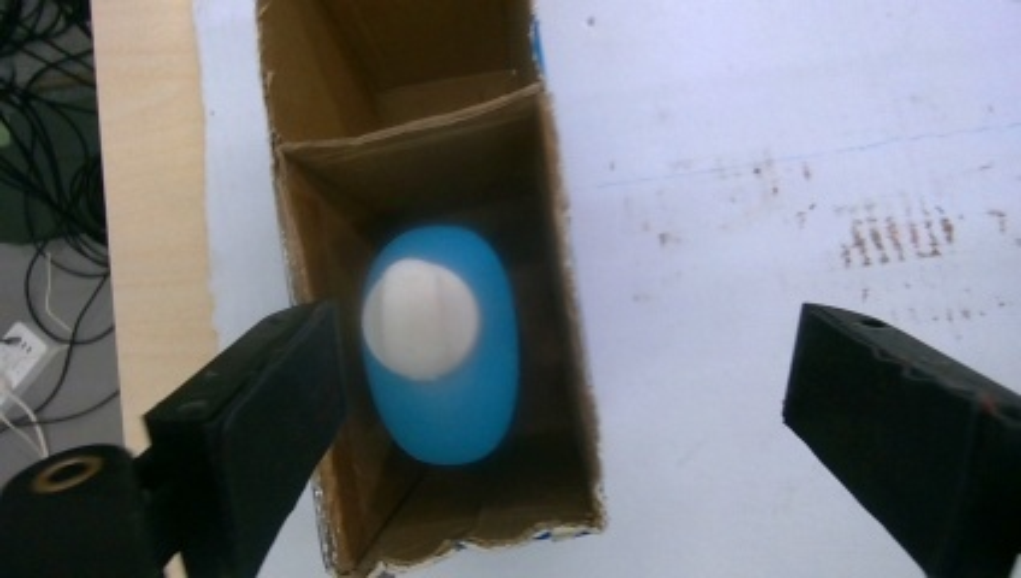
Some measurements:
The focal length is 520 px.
Question: In the real world, how long is the blue egg-shaped bottle in cm? Answer in JSON.
Answer: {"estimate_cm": 8.0}

Question: distance from camera to the cardboard box in cm? Answer in JSON.
Answer: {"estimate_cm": 34.9}

